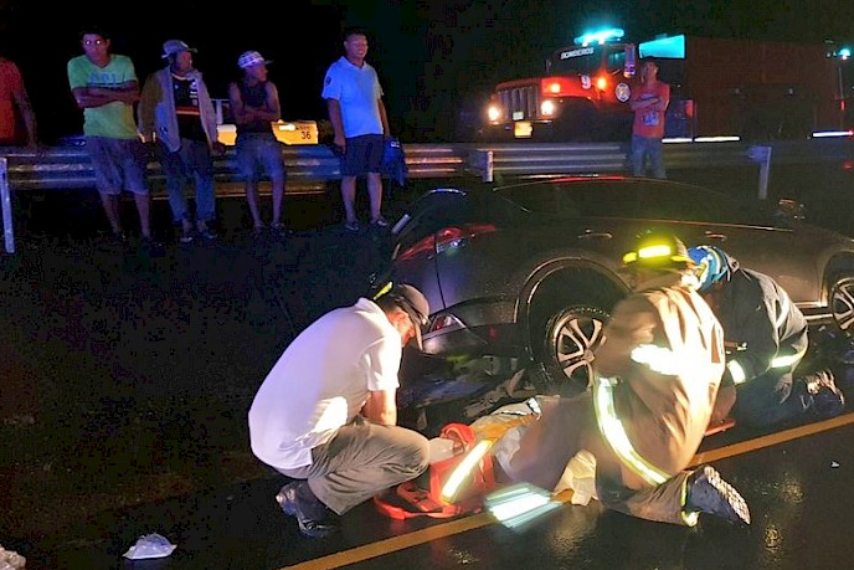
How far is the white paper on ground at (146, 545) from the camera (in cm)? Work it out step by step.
Endpoints: (123, 553), (175, 549)
Physical size ≈ 23.7 cm
Apparent size = sqrt((175 - 123)^2 + (553 - 549)^2) = 52 px
Focal length ≈ 920 px
Depth = focal length * physical size / apparent size = 920 * 23.7 / 52 = 419.3 cm
